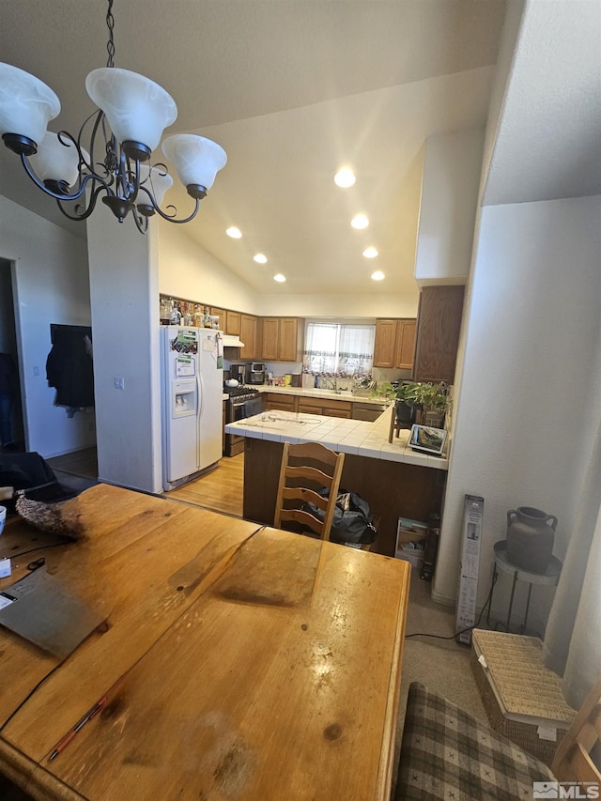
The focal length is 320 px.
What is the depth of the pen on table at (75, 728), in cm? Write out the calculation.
Edges: (106, 698), (48, 760)
Actual span ≈ 17.1 cm
Span in the image = √((106 − 48)² + (760 − 698)²) = 85 px
Distance from the camera = focal length × actual span ÷ span in the image = 320 × 17.1 ÷ 85 = 64.4 cm
